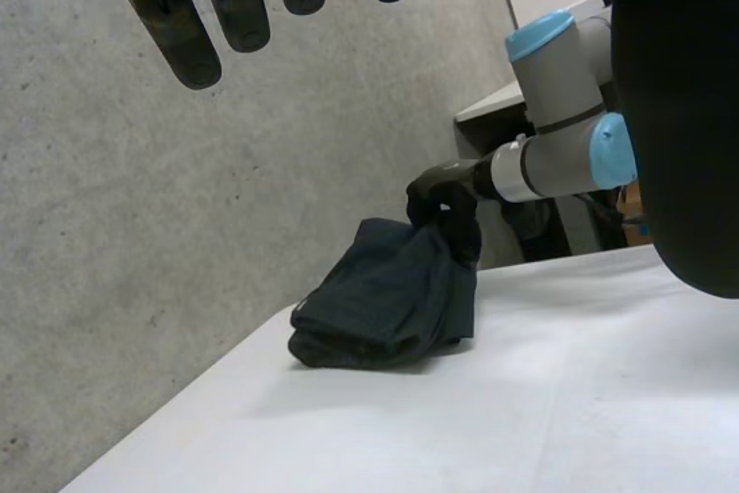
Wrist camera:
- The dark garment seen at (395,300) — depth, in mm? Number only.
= 593
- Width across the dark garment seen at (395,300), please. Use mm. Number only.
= 188
